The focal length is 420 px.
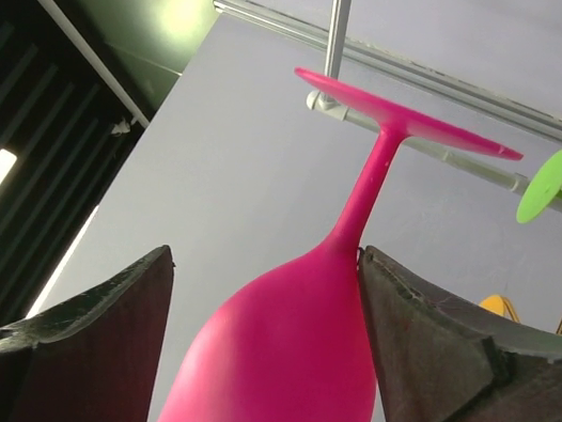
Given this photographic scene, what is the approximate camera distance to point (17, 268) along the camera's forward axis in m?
2.326

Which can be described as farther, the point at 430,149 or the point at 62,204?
the point at 62,204

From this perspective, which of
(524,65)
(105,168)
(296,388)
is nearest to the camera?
(296,388)

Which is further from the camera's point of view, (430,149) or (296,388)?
(430,149)

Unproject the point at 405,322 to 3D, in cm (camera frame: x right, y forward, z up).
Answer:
(2.9, 9.8, -2.6)

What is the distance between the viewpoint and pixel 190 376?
0.144m

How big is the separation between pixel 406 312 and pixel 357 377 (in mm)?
52

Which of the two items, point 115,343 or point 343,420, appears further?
point 343,420

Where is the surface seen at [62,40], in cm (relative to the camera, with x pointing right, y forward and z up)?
(-98.7, 184.4, 77.3)

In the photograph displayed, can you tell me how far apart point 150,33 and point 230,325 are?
1.873 meters

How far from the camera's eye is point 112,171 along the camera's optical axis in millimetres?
2708

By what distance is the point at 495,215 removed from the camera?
2.591 feet

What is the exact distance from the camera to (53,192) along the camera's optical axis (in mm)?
2338

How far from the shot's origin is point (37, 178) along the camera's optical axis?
2.190 m

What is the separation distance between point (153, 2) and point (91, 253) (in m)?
1.094

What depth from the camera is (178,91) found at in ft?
2.968

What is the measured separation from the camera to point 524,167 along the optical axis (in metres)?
0.808

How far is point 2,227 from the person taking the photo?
6.897 feet

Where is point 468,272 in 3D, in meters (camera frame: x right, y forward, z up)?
(0.342, 0.767, -0.113)

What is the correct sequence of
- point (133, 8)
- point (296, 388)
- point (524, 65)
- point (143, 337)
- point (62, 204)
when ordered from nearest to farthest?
1. point (143, 337)
2. point (296, 388)
3. point (524, 65)
4. point (133, 8)
5. point (62, 204)

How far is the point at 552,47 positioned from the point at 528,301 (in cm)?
42.4

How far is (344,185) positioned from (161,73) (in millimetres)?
1557

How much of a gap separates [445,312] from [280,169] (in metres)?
0.758
